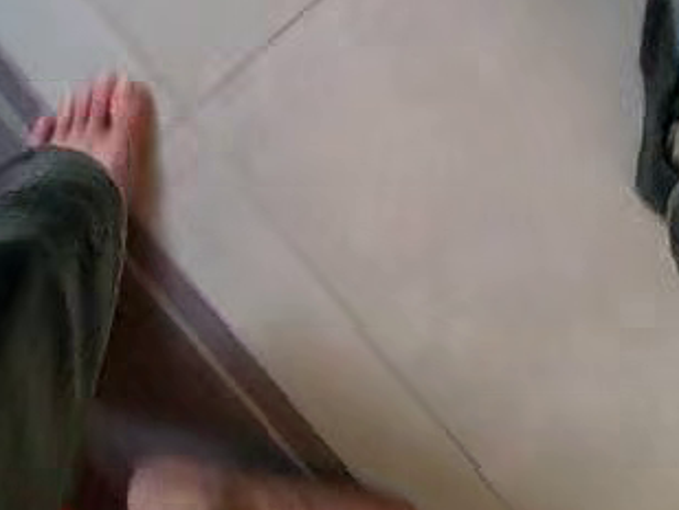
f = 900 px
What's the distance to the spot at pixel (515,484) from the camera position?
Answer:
I'd say 71.8 cm.
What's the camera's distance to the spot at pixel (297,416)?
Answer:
It's 73.5 cm away.
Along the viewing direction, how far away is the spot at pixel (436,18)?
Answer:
I'd say 63.1 cm.
